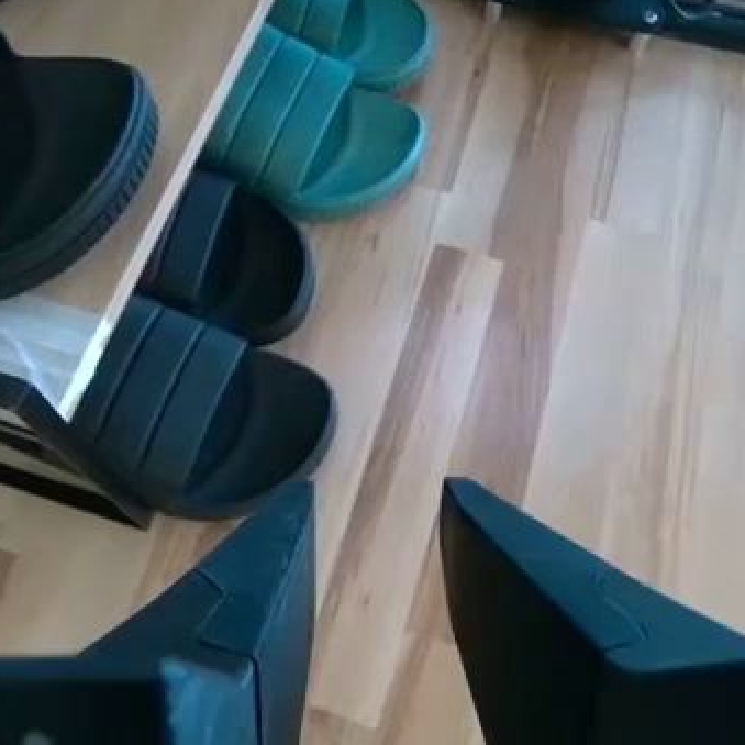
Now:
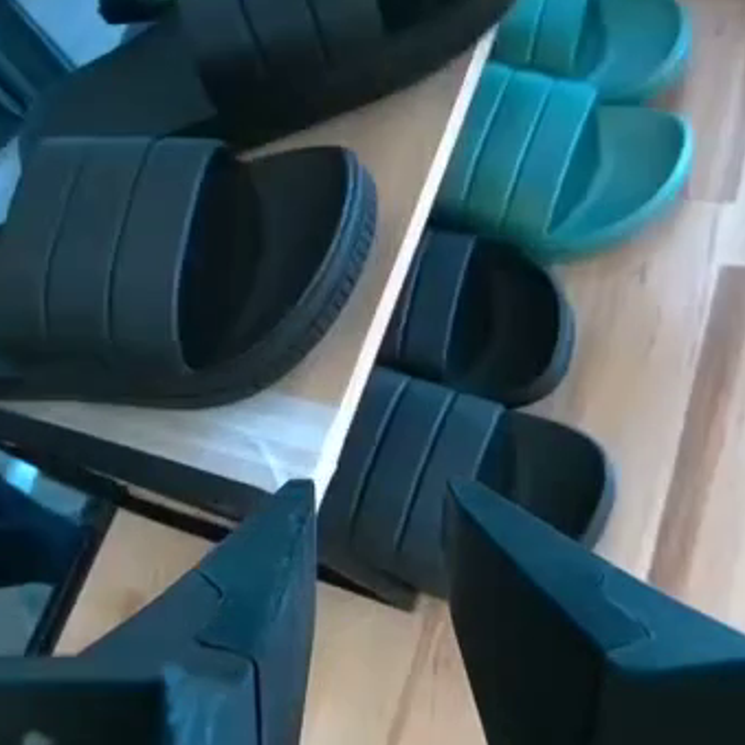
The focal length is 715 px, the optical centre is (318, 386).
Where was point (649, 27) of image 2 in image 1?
[400, 28]
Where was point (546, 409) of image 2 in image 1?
[283, 349]
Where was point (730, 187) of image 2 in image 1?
[449, 179]
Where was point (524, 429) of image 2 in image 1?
[263, 365]
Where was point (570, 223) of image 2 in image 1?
[319, 185]
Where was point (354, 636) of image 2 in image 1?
[85, 556]
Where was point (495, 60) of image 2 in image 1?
[271, 21]
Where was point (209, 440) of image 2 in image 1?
out of view
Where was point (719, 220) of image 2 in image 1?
[438, 206]
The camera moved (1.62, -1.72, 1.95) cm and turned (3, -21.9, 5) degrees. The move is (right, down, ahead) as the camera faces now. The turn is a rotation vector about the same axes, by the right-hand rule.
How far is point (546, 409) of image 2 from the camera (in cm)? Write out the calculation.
Match in image 1: (283, 349)
Lens distortion: small
Corrected for the turn = (283, 349) rotated by (-3, 21.9, -5) degrees = (563, 377)
Disparity in y = 377 - 409 = -32 px
Pixels from centre = 377 - 386 = -9 px
Depth = (focal length * move down - pixels from centre * move ahead) / disparity = (715 * (-1.72) - (-9) * 1.95) / (-32) = (-1229.8 - (-17.55)) / (-32) = -1212.25 / (-32) = 37.9 cm
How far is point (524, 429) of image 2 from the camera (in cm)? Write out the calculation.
Match in image 1: (263, 365)
Lens distortion: small
Corrected for the turn = (263, 365) rotated by (-3, 21.9, -5) degrees = (543, 395)
Disparity in y = 395 - 429 = -34 px
Pixels from centre = 395 - 386 = 9 px
Depth = (focal length * move down - pixels from centre * move ahead) / disparity = (715 * (-1.72) - 9 * 1.95) / (-34) = (-1229.8 - 17.55) / (-34) = -1247.35 / (-34) = 36.7 cm
